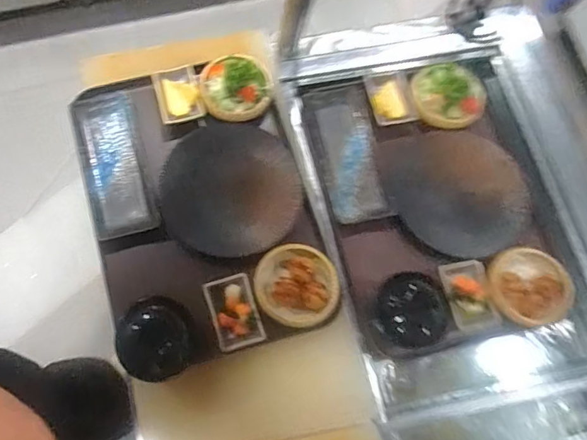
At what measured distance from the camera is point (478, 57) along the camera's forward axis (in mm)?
857

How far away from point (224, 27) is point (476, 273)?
1418mm

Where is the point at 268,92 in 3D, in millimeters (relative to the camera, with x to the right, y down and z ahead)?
(-41, -185, 719)

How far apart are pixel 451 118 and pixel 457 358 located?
1.159 feet

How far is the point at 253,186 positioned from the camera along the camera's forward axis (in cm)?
70.2

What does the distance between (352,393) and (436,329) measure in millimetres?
144

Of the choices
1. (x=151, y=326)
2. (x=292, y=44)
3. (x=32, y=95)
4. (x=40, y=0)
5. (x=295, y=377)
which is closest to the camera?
(x=151, y=326)

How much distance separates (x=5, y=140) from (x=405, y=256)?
1.400m

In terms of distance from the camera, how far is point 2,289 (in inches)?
54.14

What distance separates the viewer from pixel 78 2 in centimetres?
156.2

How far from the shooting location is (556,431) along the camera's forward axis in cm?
74.9

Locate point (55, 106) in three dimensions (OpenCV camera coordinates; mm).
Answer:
(-811, -386, 1577)

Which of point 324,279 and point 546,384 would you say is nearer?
point 324,279

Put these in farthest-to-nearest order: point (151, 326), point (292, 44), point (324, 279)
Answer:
point (292, 44) > point (324, 279) > point (151, 326)

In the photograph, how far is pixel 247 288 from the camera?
2.100 ft

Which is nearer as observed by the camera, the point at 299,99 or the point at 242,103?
the point at 242,103

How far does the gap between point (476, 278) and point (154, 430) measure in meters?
0.496

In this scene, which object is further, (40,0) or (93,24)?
(93,24)

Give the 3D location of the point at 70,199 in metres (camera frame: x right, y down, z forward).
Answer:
(-0.706, -0.064, 1.477)

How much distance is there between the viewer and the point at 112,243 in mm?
639

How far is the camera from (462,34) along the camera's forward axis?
864 millimetres

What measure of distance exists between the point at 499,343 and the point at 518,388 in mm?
62

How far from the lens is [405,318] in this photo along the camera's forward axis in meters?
0.652
